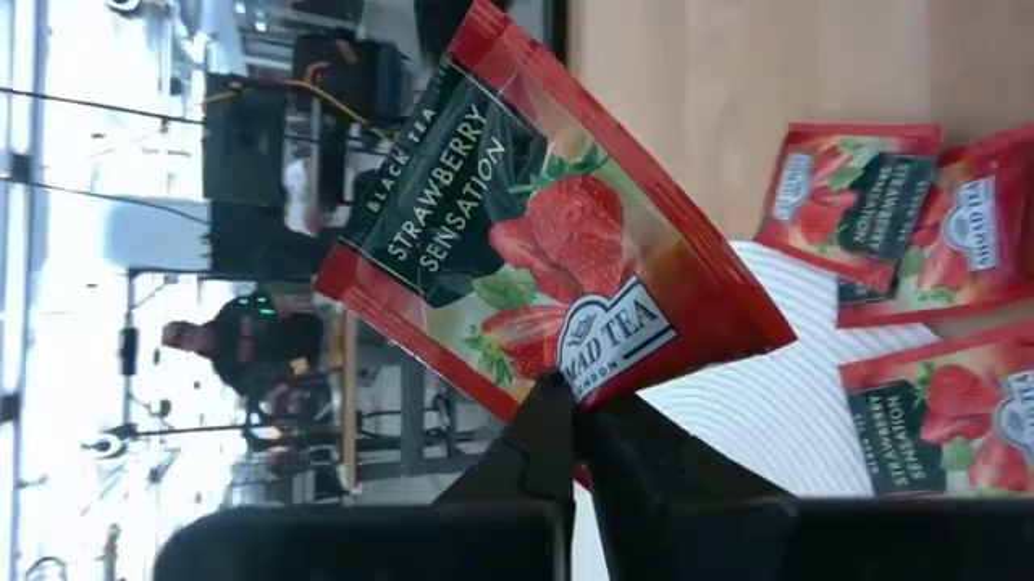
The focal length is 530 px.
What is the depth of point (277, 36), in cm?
342.4
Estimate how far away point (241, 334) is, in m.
3.047
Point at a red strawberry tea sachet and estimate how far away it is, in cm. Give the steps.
Position in the image: (529, 257)
Endpoints: (475, 398), (646, 153)
Size in pixels = sqrt((646 - 475)^2 + (398 - 153)^2) = 299 px
True size: about 6.1 cm
Distance = focal length * true size / size in pixels = 530 * 6.1 / 299 = 10.8 cm
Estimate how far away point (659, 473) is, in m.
0.064
